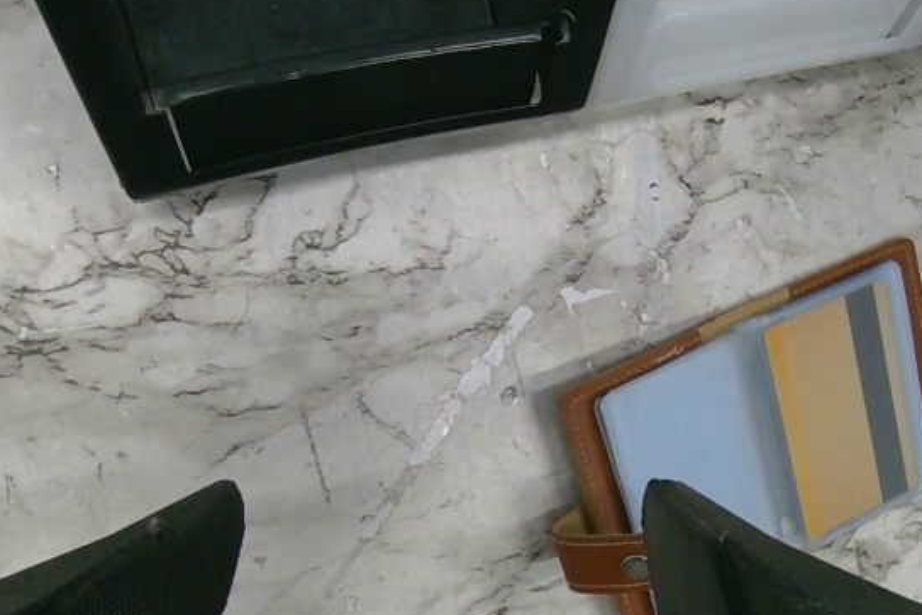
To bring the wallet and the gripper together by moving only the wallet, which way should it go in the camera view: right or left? left
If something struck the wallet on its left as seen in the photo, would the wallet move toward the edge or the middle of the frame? the edge
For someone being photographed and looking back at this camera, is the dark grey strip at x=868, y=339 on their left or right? left
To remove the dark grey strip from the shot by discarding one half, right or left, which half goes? right
